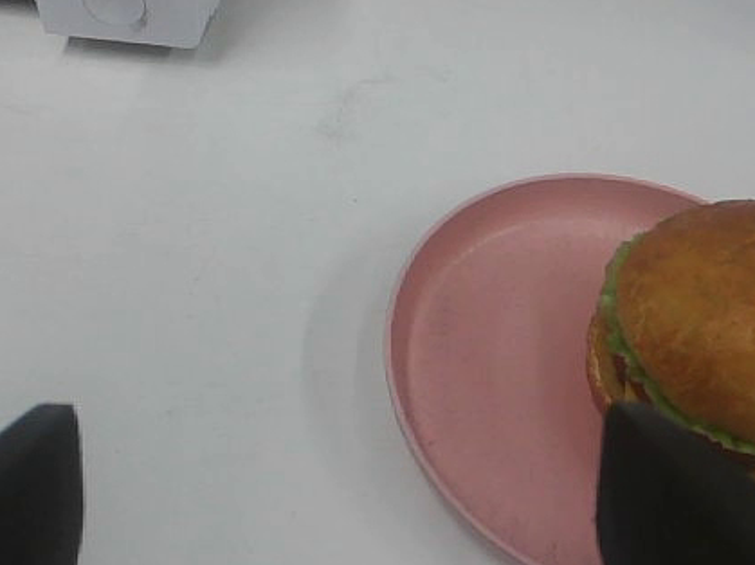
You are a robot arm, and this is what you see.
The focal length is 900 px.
Sideways distance, fingertips to the pink plate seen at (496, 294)?
1: right by 7.8 cm
2: left by 7.8 cm
1
Is the burger at a distance of less than 30 cm from the tips of the gripper fingers?
1: No
2: Yes
2
If the gripper moves 20 cm in the direction it points, is it still short of the pink plate, or not?
1: No
2: Yes
2
